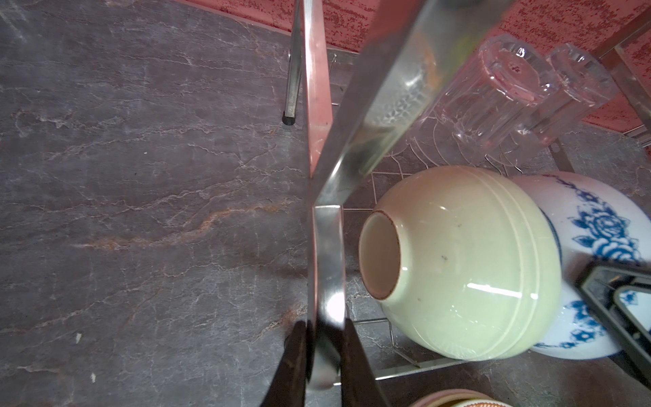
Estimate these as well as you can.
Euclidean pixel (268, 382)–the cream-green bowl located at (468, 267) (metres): 0.179
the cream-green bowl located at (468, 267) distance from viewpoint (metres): 0.107
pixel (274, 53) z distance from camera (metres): 0.317
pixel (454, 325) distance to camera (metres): 0.110
